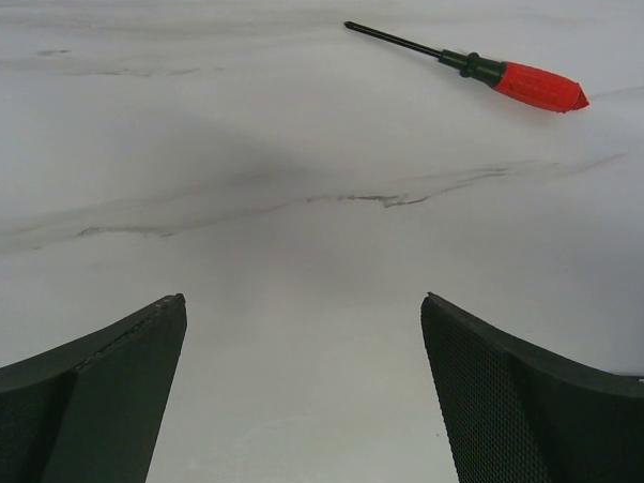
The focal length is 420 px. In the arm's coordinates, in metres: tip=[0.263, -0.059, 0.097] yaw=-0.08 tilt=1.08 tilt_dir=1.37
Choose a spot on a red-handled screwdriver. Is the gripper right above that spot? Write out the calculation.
Red-handled screwdriver: at (534, 87)
Going straight down, the gripper lands at: (257, 311)
Error right in the picture ≈ 0.182 m
Error up in the picture ≈ 0.148 m
Picture right, in the arm's axes = (cos(yaw), sin(yaw)) = (cos(-0.08), sin(-0.08)) = (0.997, -0.080)
Picture up, in the arm's axes = (-sin(yaw), cos(yaw)) = (0.080, 0.997)
Move = error right × picture right + error up × picture up = 0.182 × (0.997, -0.080) + 0.148 × (0.080, 0.997) = (0.193, 0.133) m
Target = tip + move = (0.263, -0.059) + (0.193, 0.133) = (0.456, 0.074) m
Distance to move = √(0.193² + 0.133²) = 0.234 m
Lined up (within 0.02 m)? 0.234 ≥ 0.02, so no
